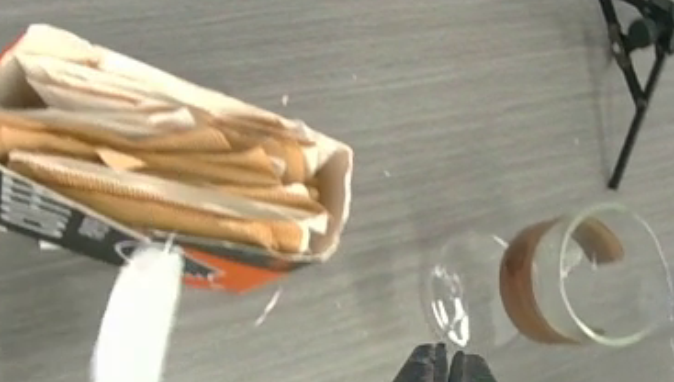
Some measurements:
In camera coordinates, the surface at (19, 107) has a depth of 12.8 in.
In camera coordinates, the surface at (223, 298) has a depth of 17.7 in.
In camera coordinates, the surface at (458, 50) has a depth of 21.2 in.
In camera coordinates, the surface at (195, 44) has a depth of 18.7 in.
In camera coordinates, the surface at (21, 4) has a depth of 17.5 in.
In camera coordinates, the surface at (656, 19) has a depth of 20.8 in.
